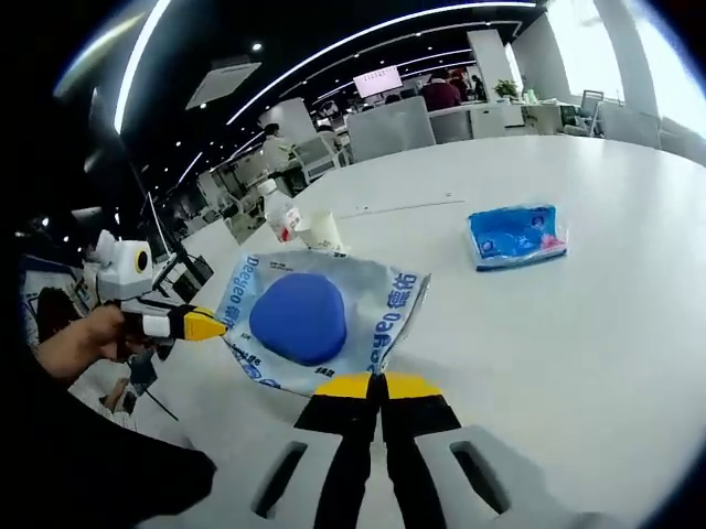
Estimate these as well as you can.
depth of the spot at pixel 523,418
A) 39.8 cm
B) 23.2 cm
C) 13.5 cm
C) 13.5 cm
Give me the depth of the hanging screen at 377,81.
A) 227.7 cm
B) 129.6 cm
A) 227.7 cm
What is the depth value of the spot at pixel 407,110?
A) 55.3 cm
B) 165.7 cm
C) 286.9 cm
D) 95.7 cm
D) 95.7 cm
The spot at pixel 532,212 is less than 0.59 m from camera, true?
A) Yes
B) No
A) Yes
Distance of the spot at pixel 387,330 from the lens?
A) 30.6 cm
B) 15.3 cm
B) 15.3 cm
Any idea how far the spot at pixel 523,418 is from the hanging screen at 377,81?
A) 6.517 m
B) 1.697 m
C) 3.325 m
C) 3.325 m
